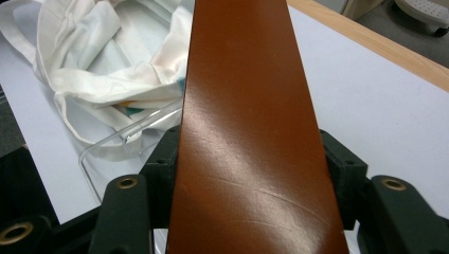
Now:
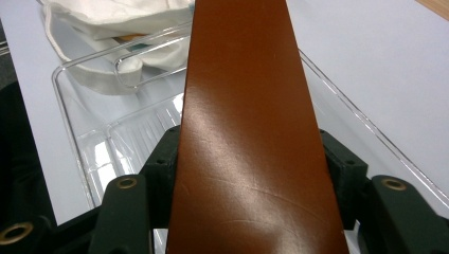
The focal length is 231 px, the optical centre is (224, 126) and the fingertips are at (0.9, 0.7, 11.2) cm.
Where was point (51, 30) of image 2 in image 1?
[67, 116]
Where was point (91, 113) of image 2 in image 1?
[102, 177]
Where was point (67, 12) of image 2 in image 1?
[75, 96]
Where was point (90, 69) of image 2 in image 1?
[103, 145]
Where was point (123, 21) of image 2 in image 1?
[123, 98]
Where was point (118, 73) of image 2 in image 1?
[125, 143]
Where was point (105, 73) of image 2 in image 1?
[114, 145]
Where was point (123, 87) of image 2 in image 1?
[129, 153]
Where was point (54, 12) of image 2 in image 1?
[67, 99]
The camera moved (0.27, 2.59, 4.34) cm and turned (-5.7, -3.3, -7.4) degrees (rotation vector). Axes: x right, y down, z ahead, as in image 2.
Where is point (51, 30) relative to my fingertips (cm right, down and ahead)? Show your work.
Same point in image 1: (67, 116)
Lens distortion: small
With the camera's turn undone = (67, 116) rotated by (5.7, 3.3, 7.4) degrees = (88, 75)
Shift in y = 75 - 30 = 45 px
Pixels from centre = 75 - 126 = -51 px
Depth = (focal length * move down - pixels from centre * move ahead) / shift = (231 * 2.59 - (-51) * 4.34) / 45 = (598.29 - (-221.34)) / 45 = 819.63 / 45 = 18.2 cm
Right of the camera ≈ -13.8 cm
Down from the camera ≈ -7.7 cm
Offset = (right, down, depth) - fingertips = (-13.8, -7.7, 18.2) - (0.9, 0.7, 11.2) = (-14.7, -8.4, 7.0) cm
Between the fingers? no
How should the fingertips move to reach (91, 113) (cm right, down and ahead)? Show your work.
Same point in image 1: (102, 177)
Lens distortion: small
With the camera's turn undone = (102, 177) rotated by (5.7, 3.3, 7.4) degrees = (116, 138)
Shift in x = 116 - 91 = 25 px
Pixels from centre = 116 - 224 = -108 px
Depth = (focal length * move right - pixels from centre * move ahead) / shift = (231 * 0.27 - (-108) * 4.34) / 25 = (62.37 - (-468.72)) / 25 = 531.09 / 25 = 21.2 cm
Right of the camera = (x - centre x) * depth / focal length = (91 - 224) * 21.2 / 231 = -12.2 cm
Down from the camera = (y - centre y) * depth / focal length = (113 - 126) * 21.2 / 231 = -1.2 cm
Offset = (right, down, depth) - fingertips = (-12.2, -1.2, 21.2) - (0.9, 0.7, 11.2) = (-13.1, -1.9, 10.0) cm
Between the fingers? no
